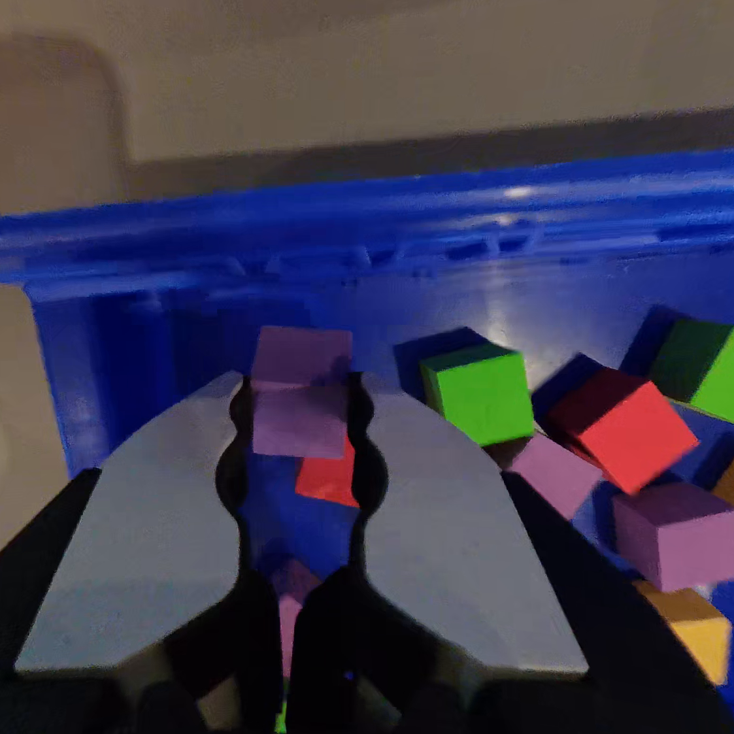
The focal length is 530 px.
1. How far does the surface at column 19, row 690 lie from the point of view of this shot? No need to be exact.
It's about 5 centimeters away.
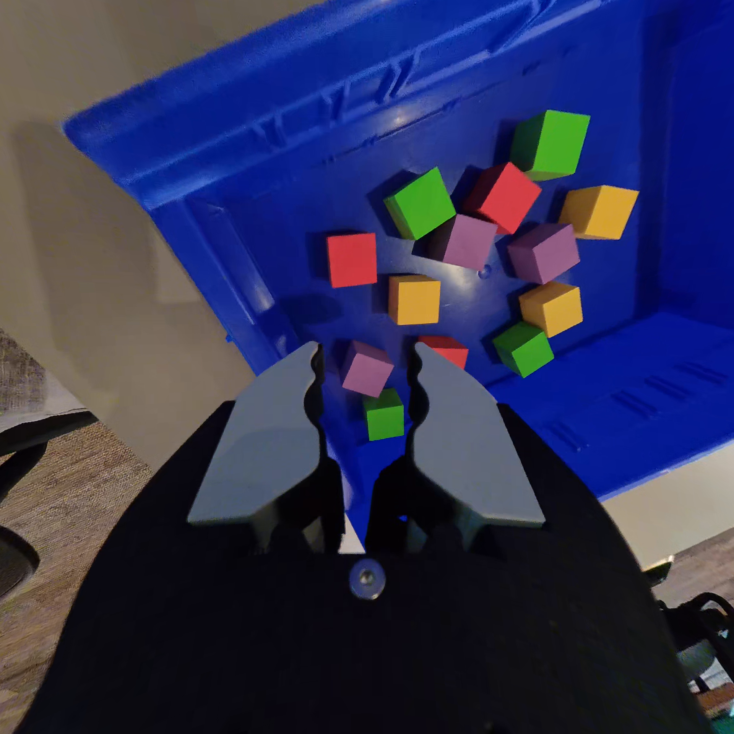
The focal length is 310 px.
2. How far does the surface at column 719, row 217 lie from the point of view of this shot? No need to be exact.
It's about 18 centimeters away.
